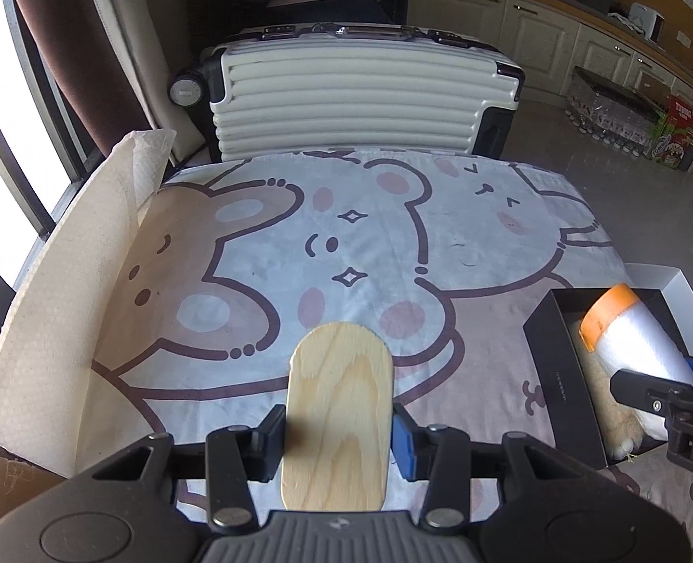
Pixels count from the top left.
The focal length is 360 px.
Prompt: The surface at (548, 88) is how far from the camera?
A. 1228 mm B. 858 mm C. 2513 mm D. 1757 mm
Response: A. 1228 mm

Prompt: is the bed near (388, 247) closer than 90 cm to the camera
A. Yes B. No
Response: A. Yes

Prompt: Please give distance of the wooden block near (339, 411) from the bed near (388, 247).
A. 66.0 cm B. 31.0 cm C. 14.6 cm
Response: B. 31.0 cm

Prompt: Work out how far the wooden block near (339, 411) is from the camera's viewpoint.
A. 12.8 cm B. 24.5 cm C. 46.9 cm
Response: A. 12.8 cm

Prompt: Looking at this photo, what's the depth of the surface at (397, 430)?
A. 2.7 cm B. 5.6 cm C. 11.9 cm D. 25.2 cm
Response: C. 11.9 cm

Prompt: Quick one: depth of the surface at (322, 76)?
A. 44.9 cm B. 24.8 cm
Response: A. 44.9 cm

